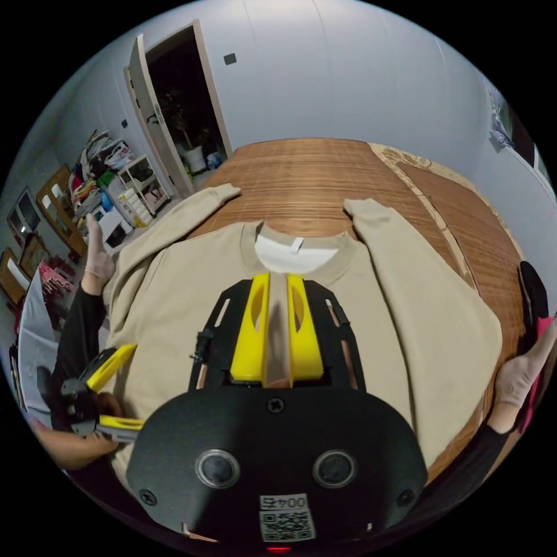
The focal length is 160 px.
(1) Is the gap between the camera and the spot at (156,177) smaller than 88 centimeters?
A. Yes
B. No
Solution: B. No
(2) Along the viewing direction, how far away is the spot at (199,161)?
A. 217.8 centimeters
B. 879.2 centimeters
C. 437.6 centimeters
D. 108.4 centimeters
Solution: A. 217.8 centimeters
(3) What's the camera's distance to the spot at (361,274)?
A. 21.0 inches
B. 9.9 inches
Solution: B. 9.9 inches
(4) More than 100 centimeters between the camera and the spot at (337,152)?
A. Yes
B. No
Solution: B. No
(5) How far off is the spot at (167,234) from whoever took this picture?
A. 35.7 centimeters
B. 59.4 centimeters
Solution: A. 35.7 centimeters
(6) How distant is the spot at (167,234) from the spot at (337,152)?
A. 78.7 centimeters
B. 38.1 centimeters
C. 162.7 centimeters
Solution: A. 78.7 centimeters
